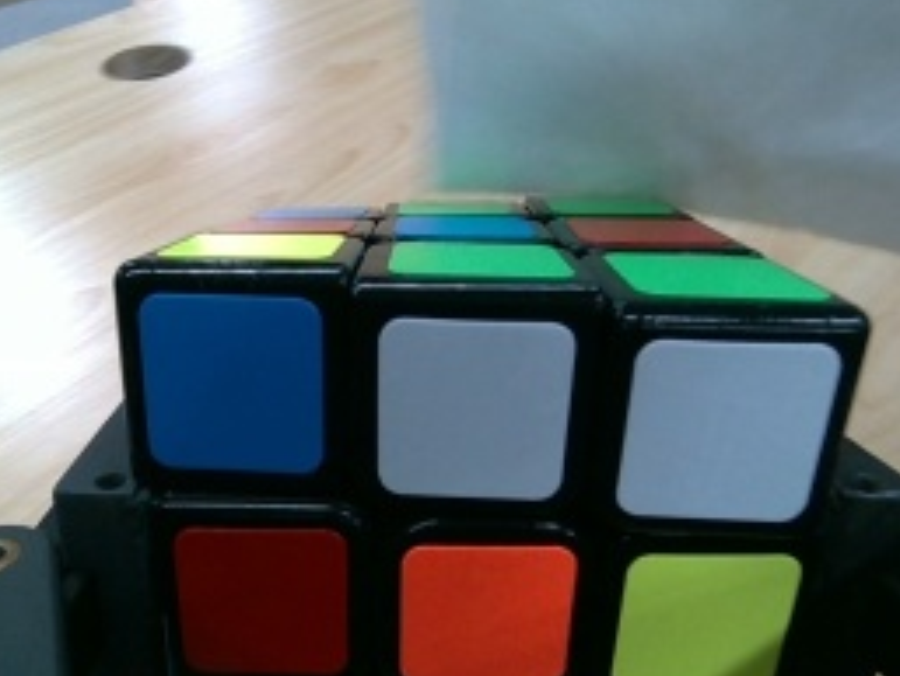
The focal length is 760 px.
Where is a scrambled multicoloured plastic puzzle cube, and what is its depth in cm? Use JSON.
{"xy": [485, 488], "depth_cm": 6.9}
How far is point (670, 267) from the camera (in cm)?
7.2
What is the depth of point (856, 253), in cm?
28.1
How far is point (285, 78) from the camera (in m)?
0.40
